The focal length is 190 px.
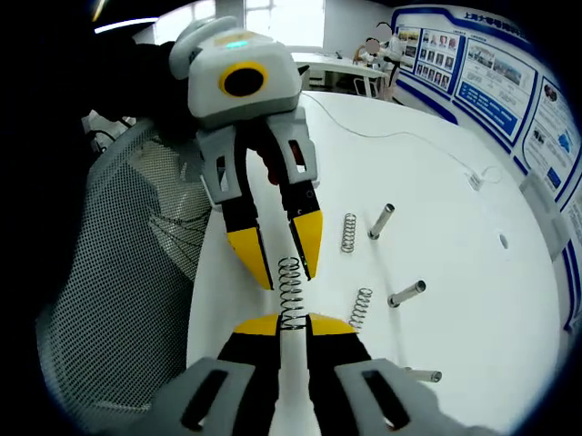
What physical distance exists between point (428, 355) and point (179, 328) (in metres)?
0.316

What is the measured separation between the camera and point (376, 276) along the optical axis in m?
0.208

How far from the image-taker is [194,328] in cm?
16.8

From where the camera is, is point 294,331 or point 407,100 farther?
point 407,100

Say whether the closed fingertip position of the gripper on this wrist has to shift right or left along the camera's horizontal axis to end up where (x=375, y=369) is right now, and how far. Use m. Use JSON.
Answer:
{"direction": "right", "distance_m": 0.023}

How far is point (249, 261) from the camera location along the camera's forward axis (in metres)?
0.127

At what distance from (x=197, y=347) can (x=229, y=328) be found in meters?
0.045

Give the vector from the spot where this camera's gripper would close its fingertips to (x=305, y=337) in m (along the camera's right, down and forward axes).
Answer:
(0.007, 0.053, 0.044)

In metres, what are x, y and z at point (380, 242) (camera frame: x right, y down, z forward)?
(0.114, 0.024, 0.236)

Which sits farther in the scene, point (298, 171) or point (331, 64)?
point (331, 64)

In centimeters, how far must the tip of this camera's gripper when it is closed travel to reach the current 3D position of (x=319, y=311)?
7.0

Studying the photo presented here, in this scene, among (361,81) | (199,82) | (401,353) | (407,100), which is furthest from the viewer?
(407,100)

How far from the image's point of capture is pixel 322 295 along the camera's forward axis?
0.644ft

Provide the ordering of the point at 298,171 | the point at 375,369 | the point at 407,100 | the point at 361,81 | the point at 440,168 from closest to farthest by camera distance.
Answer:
the point at 375,369
the point at 298,171
the point at 440,168
the point at 361,81
the point at 407,100

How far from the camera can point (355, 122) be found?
0.446m

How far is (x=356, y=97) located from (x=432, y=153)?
39.4cm

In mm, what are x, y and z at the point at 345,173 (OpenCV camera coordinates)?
(87, -88, 313)

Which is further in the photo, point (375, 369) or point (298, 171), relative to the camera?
point (298, 171)

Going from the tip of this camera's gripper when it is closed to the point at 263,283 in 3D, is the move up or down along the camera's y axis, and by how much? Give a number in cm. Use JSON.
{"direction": "up", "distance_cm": 2.0}

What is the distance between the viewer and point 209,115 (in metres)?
0.104

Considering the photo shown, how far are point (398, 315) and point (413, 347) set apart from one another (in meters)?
0.046

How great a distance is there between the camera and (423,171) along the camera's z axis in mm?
337

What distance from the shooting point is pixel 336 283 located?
0.204m

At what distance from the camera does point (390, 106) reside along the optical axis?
1.911ft

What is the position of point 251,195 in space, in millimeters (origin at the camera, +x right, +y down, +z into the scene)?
(-31, -20, 134)

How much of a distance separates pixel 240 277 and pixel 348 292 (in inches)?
4.83

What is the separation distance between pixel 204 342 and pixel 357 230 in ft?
0.765
